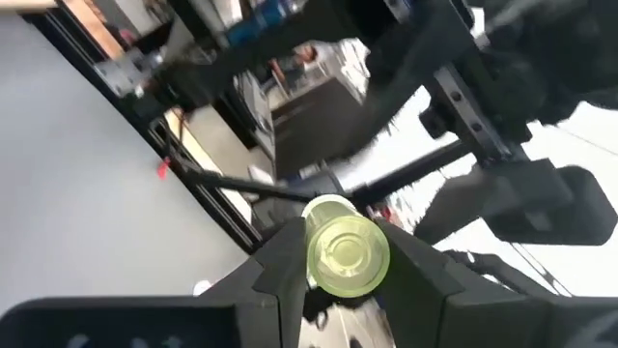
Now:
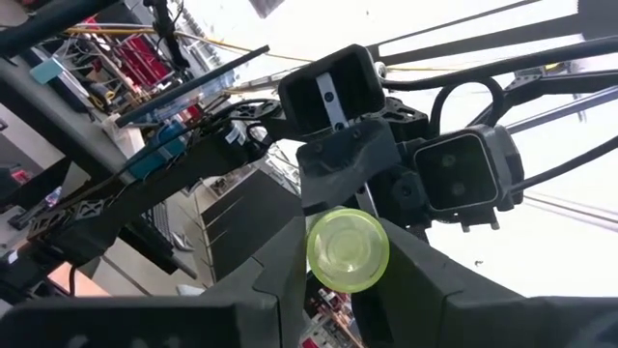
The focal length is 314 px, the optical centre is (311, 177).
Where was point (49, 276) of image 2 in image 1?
[165, 115]
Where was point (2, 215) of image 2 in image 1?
[127, 52]
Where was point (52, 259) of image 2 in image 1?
[168, 100]
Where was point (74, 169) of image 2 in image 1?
[178, 30]
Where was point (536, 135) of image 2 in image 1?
out of view
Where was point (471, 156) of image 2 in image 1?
moved
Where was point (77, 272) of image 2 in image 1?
[181, 122]
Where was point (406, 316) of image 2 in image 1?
on the gripper
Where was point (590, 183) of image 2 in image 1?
out of view
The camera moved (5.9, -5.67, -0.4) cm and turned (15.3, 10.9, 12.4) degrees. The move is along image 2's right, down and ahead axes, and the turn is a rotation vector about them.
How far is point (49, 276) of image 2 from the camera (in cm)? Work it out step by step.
In image 1: (165, 115)
Lens distortion: small
With the camera's turn undone = (165, 115) rotated by (-15.3, -10.9, -12.4) degrees = (83, 241)
Shift in y = 241 − 276 = -35 px
Pixels from centre = 241 − 177 = 64 px
Depth = (focal length × move down − pixels from centre × move ahead) / shift = (314 × (-5.67) − 64 × (-0.4)) / (-35) = (-1780.38 − (-25.6)) / (-35) = -1754.78 / (-35) = 50.1 cm
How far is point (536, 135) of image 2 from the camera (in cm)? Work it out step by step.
In image 1: out of view, so can't triangulate
Estimated depth ≈ 250.6 cm
